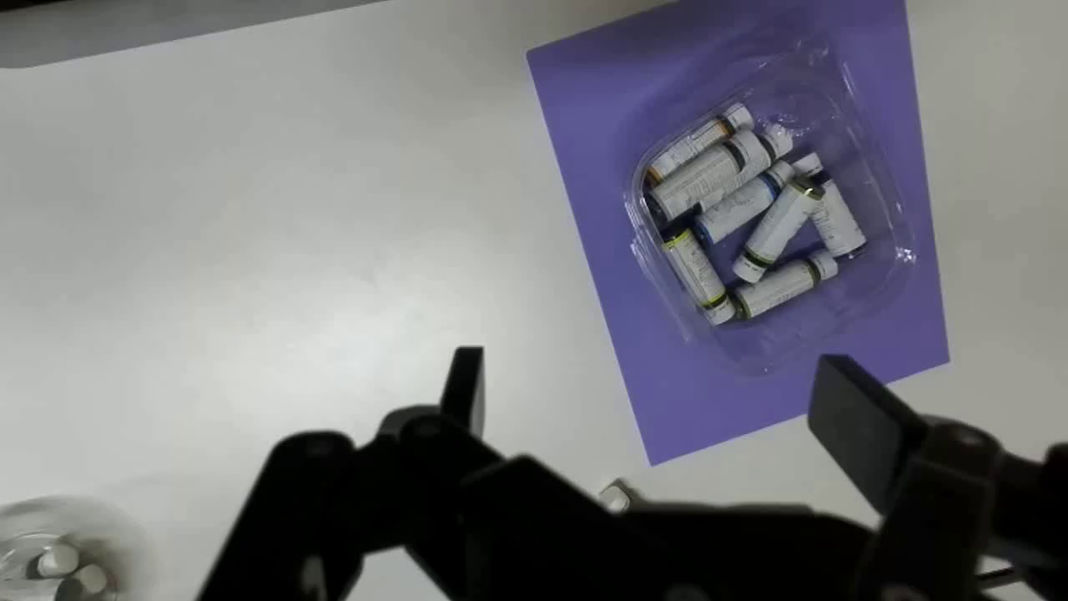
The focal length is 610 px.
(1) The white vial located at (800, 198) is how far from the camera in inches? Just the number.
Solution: 16.0
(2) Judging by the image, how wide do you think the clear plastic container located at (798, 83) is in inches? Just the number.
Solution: 7.5
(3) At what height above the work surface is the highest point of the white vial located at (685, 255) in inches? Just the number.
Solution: 1.1
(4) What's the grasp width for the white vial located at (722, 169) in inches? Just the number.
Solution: 1.3
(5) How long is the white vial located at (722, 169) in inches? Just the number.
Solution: 4.3
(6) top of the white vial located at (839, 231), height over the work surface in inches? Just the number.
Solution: 1.6
